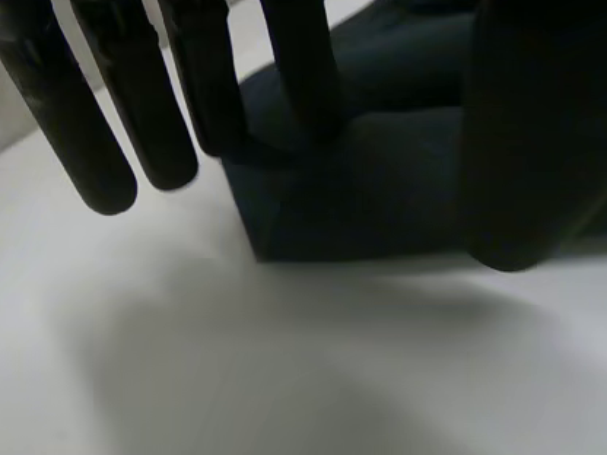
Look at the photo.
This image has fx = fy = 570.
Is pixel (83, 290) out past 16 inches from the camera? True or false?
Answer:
false
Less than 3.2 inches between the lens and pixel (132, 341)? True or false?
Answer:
false
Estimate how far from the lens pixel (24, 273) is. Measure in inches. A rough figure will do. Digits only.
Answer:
10
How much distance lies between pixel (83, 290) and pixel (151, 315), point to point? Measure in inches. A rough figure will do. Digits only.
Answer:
2
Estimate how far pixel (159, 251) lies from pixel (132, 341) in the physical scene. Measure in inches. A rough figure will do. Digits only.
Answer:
2
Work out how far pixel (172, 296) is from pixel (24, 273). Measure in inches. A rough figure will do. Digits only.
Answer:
4
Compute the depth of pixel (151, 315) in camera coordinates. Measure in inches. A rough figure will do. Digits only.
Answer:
7
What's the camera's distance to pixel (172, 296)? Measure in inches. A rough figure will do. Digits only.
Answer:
7
